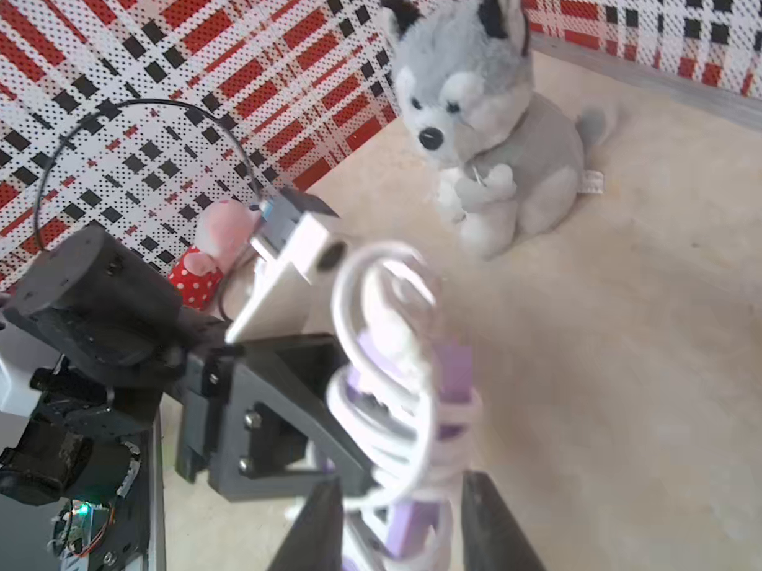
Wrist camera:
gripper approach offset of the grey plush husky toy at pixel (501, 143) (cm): 31.0
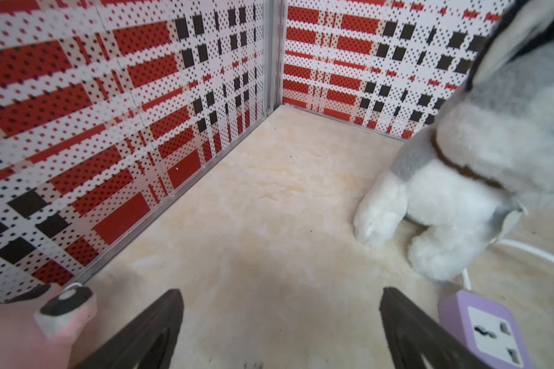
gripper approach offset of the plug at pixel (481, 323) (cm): 5.2
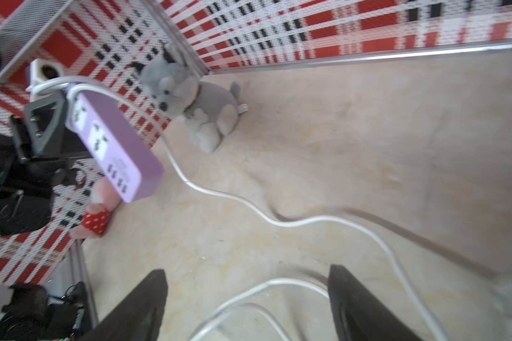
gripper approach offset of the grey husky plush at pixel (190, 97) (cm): 39.9
